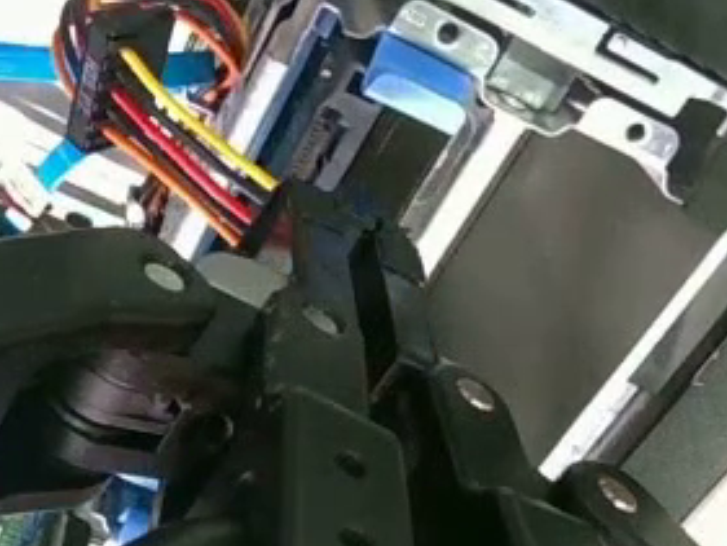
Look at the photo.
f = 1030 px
What distance is the surface at (360, 21) from the camera at? [centimetres] Answer in a sentence.
Seen from the camera, the surface at (360, 21) lies at a depth of 16.7 cm.
Of the two, the surface at (699, 97) and the surface at (37, 353), which is closest to the camera? Answer in a sentence.
In the depth comparison of the surface at (699, 97) and the surface at (37, 353), the closer one is the surface at (37, 353).
3 cm: is the surface at (174, 539) farther than that from the camera? True or false?
True.
Compared with the surface at (19, 345), is the surface at (213, 368) closer to the camera? True or false?
False.
What is the Euclidean distance between the surface at (360, 21) and the surface at (174, 539)? [centimetres] Answer in a sentence.
Measured point to point, the surface at (360, 21) and the surface at (174, 539) are 10.7 cm apart.
What is the distance between the camera and the surface at (503, 42)? [centimetres] Answer in a sentence.
From where the picture was taken, the surface at (503, 42) is about 16.9 cm away.
